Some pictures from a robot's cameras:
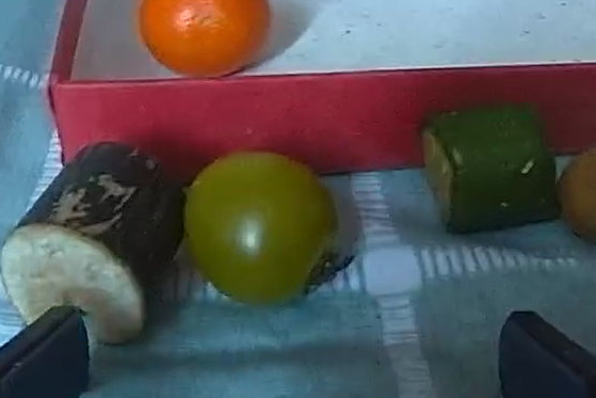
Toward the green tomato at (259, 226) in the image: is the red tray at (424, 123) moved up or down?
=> Down.
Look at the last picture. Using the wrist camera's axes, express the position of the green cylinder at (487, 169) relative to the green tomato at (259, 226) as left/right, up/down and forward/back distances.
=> Right: 0.054 m, up: 0.011 m, forward: 0.023 m.
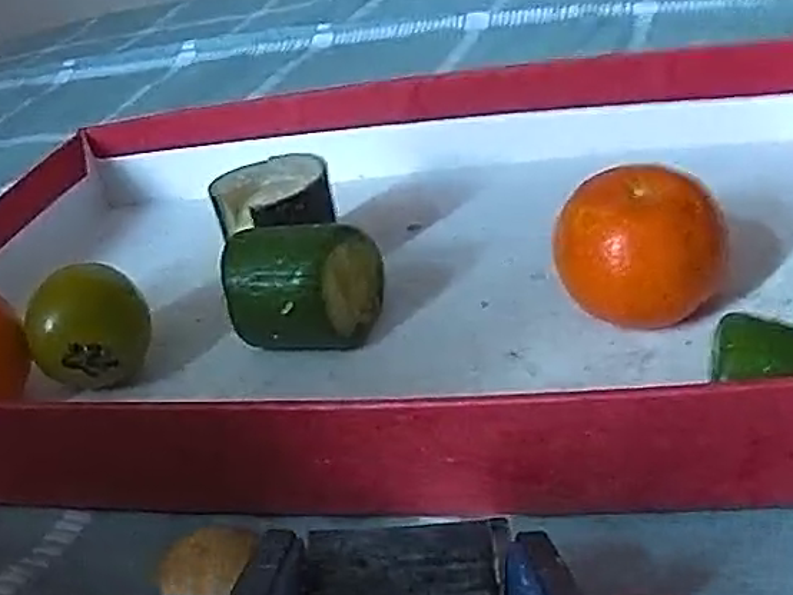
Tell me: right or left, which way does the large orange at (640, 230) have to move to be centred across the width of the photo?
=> Left.
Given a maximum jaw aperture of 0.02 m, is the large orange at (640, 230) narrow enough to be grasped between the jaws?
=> No.
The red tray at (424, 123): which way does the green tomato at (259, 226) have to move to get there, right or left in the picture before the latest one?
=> Right.
